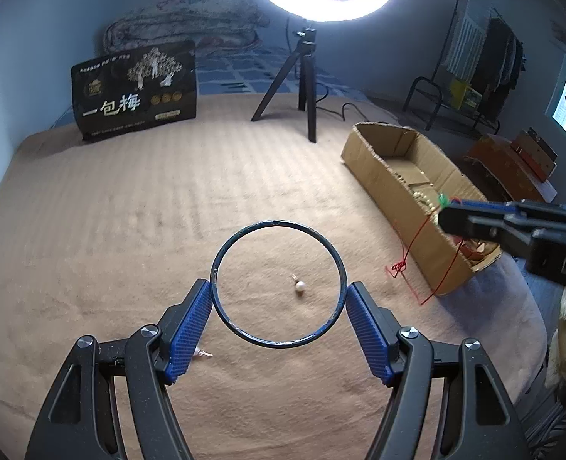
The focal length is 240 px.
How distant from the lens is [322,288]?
0.712ft

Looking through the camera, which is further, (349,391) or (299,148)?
(299,148)

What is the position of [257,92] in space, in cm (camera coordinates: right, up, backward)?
(-6.4, 35.6, -54.1)

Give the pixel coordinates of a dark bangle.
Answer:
[278, 226]

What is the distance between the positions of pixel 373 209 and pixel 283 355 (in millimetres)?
213

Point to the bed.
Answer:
[122,210]

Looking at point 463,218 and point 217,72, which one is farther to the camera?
point 217,72

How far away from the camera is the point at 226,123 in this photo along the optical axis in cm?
38.7

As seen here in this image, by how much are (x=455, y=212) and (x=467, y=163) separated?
1760 mm

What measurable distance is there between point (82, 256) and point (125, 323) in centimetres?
9.8

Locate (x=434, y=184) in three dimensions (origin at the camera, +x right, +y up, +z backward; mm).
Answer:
(269, 79, -354)

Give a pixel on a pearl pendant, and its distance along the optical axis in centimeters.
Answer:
(300,287), 21.1 centimeters

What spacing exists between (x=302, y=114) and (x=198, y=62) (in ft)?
2.037

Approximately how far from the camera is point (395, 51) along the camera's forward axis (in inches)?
54.86

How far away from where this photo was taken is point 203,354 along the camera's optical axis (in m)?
0.162

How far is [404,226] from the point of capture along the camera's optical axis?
0.844ft

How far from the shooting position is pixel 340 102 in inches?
21.49

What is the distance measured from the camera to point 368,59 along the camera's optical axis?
4.737ft

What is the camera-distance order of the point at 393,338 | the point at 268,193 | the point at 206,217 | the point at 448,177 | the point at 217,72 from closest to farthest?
the point at 393,338
the point at 206,217
the point at 268,193
the point at 448,177
the point at 217,72

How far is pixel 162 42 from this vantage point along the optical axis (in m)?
0.673
